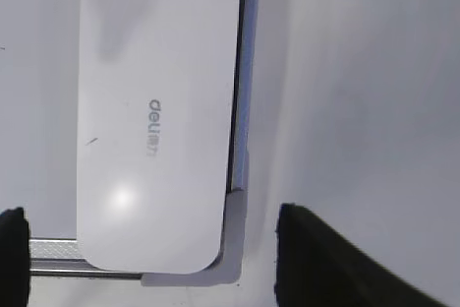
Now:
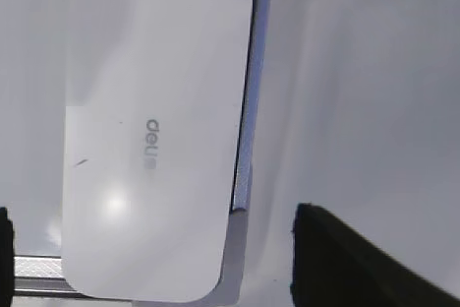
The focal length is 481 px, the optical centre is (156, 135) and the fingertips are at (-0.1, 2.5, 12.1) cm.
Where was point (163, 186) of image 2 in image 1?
[165, 162]
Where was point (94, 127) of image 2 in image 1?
[103, 108]
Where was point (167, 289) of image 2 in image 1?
[172, 260]
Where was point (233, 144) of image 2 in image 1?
[227, 121]
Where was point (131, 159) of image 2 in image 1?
[136, 138]
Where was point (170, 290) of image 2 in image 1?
[174, 261]
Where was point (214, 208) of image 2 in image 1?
[212, 180]
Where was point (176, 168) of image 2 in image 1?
[176, 144]
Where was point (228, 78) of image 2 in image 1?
[220, 59]
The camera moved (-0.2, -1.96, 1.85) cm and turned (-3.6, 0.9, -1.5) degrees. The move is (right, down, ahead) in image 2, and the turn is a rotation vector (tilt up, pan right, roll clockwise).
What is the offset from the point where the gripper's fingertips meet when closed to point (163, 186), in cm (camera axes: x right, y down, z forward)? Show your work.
Same point in image 1: (165, 162)
Lens distortion: small
With the camera's turn undone = (165, 162) rotated by (3.6, -0.9, 1.5) degrees = (157, 132)
Parallax in y = 132 - 186 = -54 px
Pixels from centre = 132 - 135 = -3 px
Depth = (focal length * move down - pixels from centre * move ahead) / parallax = (481 * (-1.96) - (-3) * 1.85) / (-54) = (-942.76 - (-5.55)) / (-54) = -937.21 / (-54) = 17.4 cm
Right of the camera = (x - centre x) * depth / focal length = (163 - 156) * 17.4 / 481 = 0.3 cm
Down from the camera = (y - centre y) * depth / focal length = (186 - 135) * 17.4 / 481 = 1.8 cm
Offset = (right, down, depth) - fingertips = (0.3, 1.8, 17.4) - (-0.1, 2.5, 12.1) = (0.4, -0.7, 5.3) cm
Would the fingertips close on that exact spot? no
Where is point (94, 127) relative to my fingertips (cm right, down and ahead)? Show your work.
Same point in image 1: (103, 108)
Lens distortion: small
With the camera's turn undone = (103, 108) rotated by (3.6, -0.9, 1.5) degrees = (96, 76)
Parallax in y = 76 - 127 = -51 px
Pixels from centre = 76 - 135 = -59 px
Depth = (focal length * move down - pixels from centre * move ahead) / parallax = (481 * (-1.96) - (-59) * 1.85) / (-51) = (-942.76 - (-109.15)) / (-51) = -833.61 / (-51) = 16.3 cm
Right of the camera = (x - centre x) * depth / focal length = (94 - 156) * 16.3 / 481 = -2.1 cm
Down from the camera = (y - centre y) * depth / focal length = (127 - 135) * 16.3 / 481 = -0.3 cm
Offset = (right, down, depth) - fingertips = (-2.1, -0.3, 16.3) - (-0.1, 2.5, 12.1) = (-2.0, -2.8, 4.2) cm
Would the fingertips close on that exact spot? no
